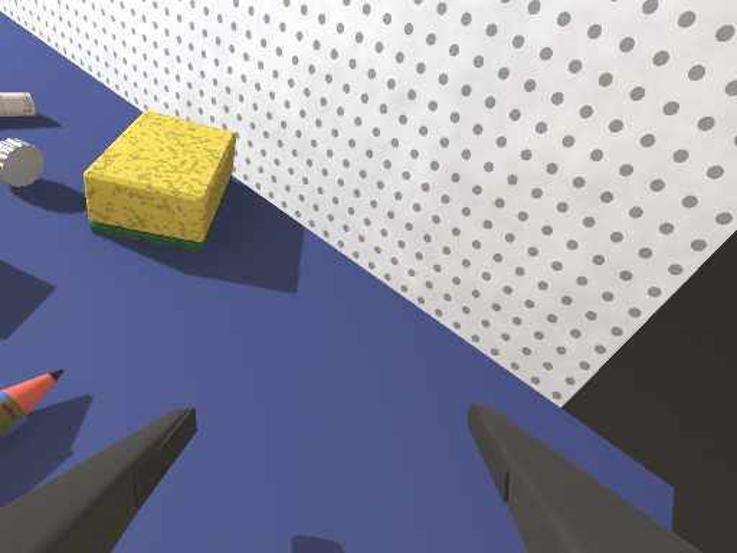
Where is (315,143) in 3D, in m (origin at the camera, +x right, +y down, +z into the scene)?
(-0.080, -0.203, 0.664)

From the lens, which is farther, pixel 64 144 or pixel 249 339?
pixel 64 144

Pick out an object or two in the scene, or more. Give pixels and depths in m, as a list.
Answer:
- sponge (161, 182): 0.217 m

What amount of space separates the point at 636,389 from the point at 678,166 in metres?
1.450

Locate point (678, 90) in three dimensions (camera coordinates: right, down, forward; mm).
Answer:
(284, -171, 400)

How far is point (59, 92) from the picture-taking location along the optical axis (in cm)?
32.6

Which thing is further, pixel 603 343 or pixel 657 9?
pixel 603 343

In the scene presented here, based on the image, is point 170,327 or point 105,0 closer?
point 170,327

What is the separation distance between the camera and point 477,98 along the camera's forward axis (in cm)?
50.4

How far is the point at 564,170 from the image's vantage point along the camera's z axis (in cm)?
48.0

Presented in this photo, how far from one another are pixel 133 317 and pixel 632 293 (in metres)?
0.497

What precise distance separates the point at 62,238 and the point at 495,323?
1.688 ft

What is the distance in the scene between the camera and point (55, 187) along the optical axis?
24.5cm

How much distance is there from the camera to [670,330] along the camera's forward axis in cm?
198.4

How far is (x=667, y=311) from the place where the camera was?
2.111 m

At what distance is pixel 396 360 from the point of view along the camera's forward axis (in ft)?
0.726

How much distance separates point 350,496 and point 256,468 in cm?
3.6

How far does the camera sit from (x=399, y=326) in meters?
0.241
